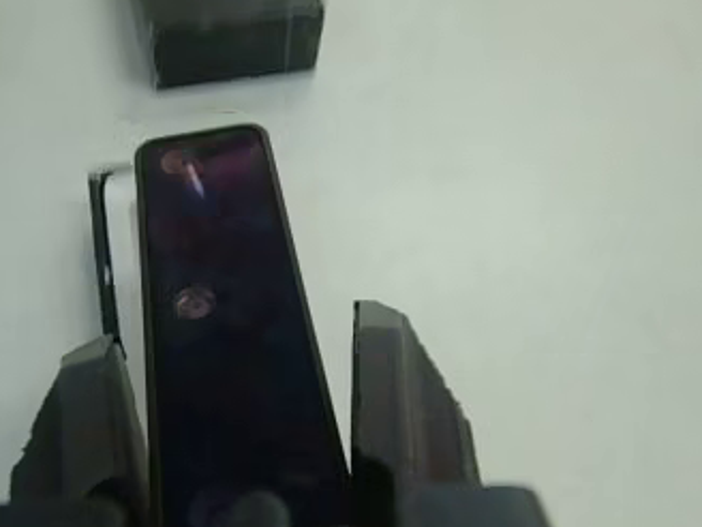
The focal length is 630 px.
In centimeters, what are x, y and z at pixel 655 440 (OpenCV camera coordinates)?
(8.3, 4.8, 17.9)

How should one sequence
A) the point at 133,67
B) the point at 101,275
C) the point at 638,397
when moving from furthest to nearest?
the point at 133,67 → the point at 638,397 → the point at 101,275

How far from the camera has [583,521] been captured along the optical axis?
0.541 ft

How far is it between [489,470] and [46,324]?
125 mm

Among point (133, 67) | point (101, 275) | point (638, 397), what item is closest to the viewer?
point (101, 275)

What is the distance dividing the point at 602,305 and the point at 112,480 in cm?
16.1

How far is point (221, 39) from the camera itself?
19.9 centimetres

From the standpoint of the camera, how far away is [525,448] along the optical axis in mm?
172

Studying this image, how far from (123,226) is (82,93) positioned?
0.226ft

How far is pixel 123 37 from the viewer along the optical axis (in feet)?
0.709

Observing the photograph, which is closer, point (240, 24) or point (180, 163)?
point (180, 163)

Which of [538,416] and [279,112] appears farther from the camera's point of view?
[279,112]

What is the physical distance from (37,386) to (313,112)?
0.396 ft

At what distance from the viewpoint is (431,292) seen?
0.622 feet

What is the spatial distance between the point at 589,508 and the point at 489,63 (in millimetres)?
149

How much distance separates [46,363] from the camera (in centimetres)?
15.9

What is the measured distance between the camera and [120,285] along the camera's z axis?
0.152 m

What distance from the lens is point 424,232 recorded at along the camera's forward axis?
199mm

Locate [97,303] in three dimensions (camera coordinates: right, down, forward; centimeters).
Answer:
(-7.0, 1.0, 17.0)

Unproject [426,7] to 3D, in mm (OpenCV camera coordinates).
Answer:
(26, -89, 244)

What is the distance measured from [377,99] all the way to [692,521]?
154mm

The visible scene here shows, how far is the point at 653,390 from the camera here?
186 millimetres

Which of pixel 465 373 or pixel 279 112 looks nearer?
pixel 465 373
